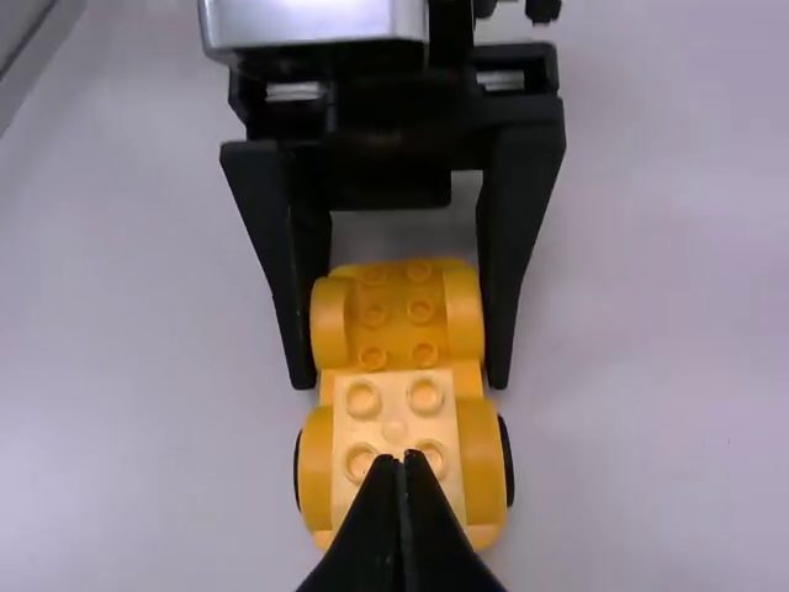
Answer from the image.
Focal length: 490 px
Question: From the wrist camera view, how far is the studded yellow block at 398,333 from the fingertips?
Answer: About 62mm from the studded yellow block at 398,333.

